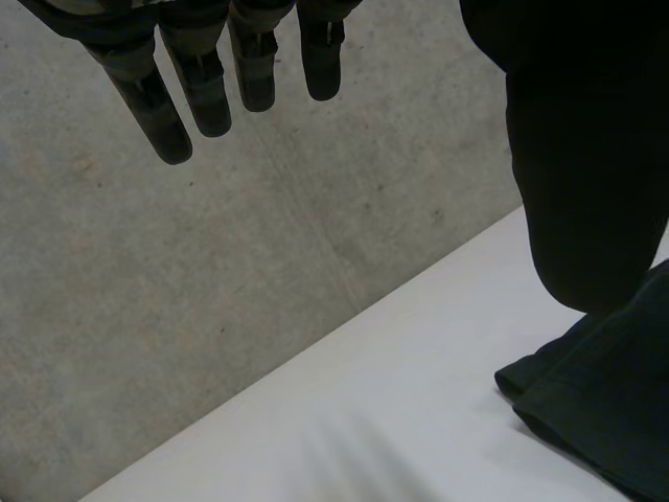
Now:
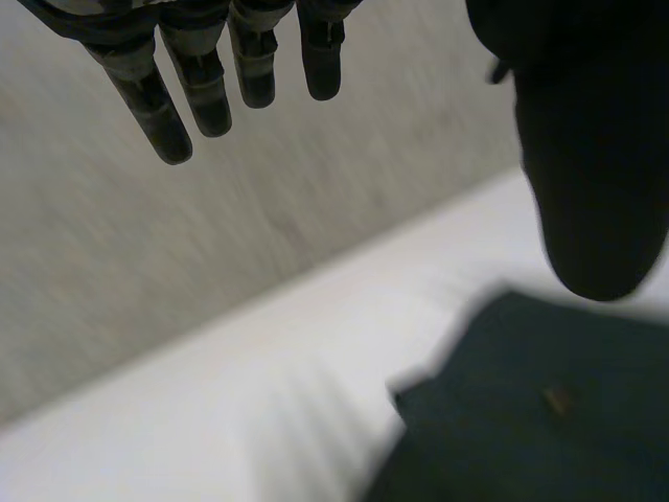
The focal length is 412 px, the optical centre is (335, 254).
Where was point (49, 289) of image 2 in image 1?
[133, 342]
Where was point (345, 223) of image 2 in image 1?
[410, 245]
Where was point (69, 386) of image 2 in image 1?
[156, 442]
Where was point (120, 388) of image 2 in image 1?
[209, 438]
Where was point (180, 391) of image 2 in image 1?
[275, 430]
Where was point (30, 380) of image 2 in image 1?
[119, 438]
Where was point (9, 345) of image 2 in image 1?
[99, 403]
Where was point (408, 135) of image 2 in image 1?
[459, 150]
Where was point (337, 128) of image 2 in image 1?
[389, 152]
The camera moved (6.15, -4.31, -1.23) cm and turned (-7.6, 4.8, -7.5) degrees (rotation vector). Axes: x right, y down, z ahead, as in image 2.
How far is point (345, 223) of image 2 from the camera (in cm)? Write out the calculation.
Same point in image 1: (410, 245)
Lens distortion: small
With the camera's turn undone = (410, 245) rotated by (7.6, -4.8, 7.5) degrees = (380, 198)
Shift in x = 380 - 345 = 35 px
Pixels from centre = 380 - 335 = 45 px
Depth = (focal length * move right - pixels from centre * move ahead) / shift = (412 * 6.15 - 45 * (-1.23)) / 35 = (2533.8 - (-55.35)) / 35 = 2589.15 / 35 = 74.0 cm
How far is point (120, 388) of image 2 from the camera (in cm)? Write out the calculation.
Same point in image 1: (209, 438)
Lens distortion: small
With the camera's turn undone = (209, 438) rotated by (7.6, -4.8, 7.5) degrees = (158, 361)
Shift in x = 158 - 120 = 38 px
Pixels from centre = 158 - 335 = -177 px
Depth = (focal length * move right - pixels from centre * move ahead) / shift = (412 * 6.15 - (-177) * (-1.23)) / 38 = (2533.8 - 217.71) / 38 = 2316.09 / 38 = 60.9 cm
